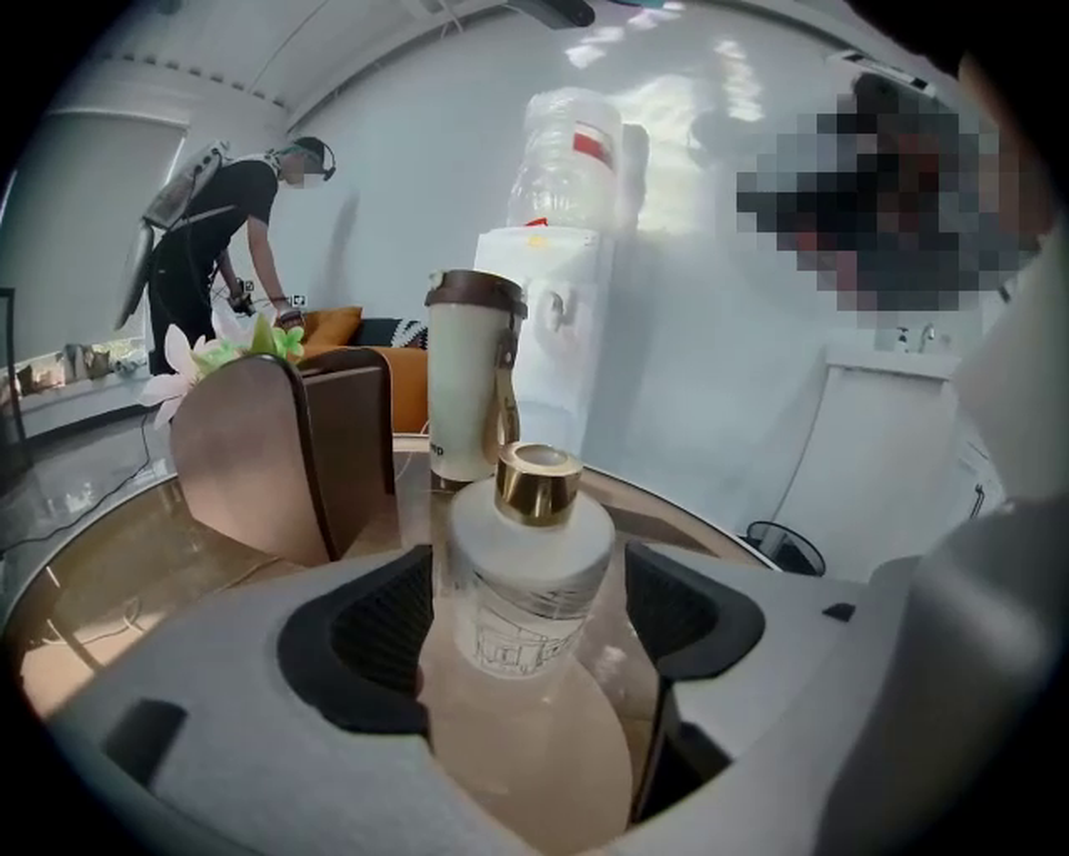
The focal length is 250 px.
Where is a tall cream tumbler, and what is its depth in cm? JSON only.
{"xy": [470, 377], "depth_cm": 19.5}
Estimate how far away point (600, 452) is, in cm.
84.9
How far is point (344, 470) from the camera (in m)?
0.139
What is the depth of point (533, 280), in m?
0.486
